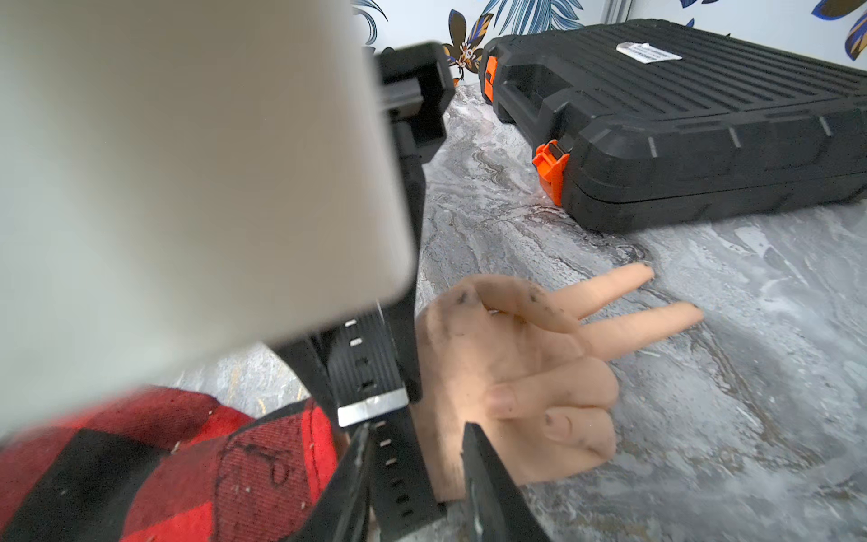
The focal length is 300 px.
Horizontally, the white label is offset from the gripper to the right.
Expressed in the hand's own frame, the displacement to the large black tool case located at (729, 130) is twenty-two centimetres right, seven centimetres up and seventeen centimetres forward.
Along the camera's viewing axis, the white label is thirty-three centimetres out.
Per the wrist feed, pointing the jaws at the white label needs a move up.
